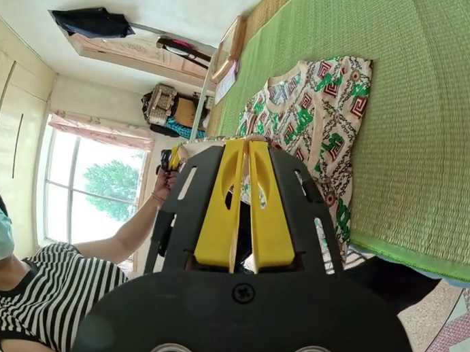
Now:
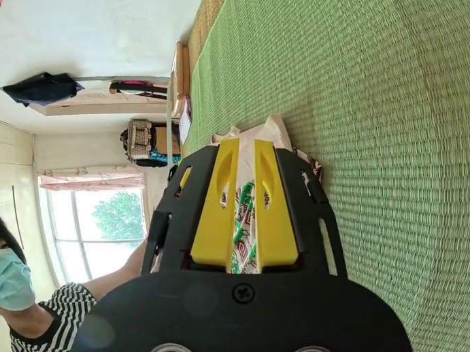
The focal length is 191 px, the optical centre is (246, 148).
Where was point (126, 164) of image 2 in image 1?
[140, 125]
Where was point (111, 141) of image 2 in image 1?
[132, 100]
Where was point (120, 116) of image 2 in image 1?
[150, 76]
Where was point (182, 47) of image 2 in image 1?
[241, 20]
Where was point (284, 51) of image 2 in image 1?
[353, 15]
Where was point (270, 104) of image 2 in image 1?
[338, 42]
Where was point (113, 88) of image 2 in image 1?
[160, 42]
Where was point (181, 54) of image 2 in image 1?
[239, 26]
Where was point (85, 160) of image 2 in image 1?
[100, 111]
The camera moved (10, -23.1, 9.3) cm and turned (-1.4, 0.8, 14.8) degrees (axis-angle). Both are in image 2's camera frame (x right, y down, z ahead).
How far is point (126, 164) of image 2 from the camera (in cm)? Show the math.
Match in image 1: (140, 125)
Lens distortion: too large to triangulate
Depth ~ 275.4 cm
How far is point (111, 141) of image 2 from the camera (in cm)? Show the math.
Match in image 1: (132, 100)
Lens distortion: too large to triangulate
Depth ~ 266.0 cm
